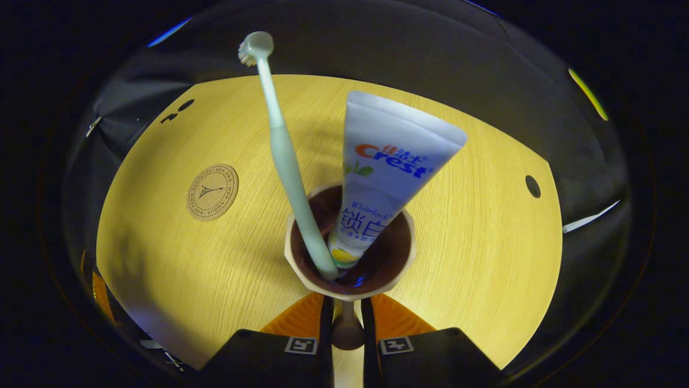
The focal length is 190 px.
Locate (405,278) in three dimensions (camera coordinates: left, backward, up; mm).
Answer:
(-67, -180, -104)

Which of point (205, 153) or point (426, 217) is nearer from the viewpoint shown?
point (426, 217)

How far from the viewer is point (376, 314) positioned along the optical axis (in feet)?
0.300

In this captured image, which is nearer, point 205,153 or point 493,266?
point 493,266

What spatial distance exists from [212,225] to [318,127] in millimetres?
219

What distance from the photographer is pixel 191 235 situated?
19.1 centimetres

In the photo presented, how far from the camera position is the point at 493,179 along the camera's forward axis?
0.246 metres

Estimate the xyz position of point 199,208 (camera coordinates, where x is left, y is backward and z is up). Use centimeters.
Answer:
(20.4, -20.9, -2.0)

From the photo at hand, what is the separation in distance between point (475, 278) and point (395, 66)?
0.410 meters

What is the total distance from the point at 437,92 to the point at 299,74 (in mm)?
312

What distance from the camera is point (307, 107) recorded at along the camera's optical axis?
299 mm

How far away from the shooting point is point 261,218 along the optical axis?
0.207 m

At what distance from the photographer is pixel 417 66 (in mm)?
252

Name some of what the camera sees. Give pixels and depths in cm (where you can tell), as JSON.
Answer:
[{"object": "white soft toothpaste", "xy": [386, 169]}, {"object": "knobbed handle", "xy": [347, 335], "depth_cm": 8.5}, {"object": "cup", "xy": [350, 282]}, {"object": "slim mint-green toothbrush", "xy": [285, 163]}, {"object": "counter", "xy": [469, 234], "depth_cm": 20.3}]

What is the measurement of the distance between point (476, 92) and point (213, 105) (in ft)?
1.858

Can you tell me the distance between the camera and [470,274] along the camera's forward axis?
0.179 meters

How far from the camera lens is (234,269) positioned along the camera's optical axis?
6.95 inches

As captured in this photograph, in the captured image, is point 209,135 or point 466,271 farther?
point 209,135
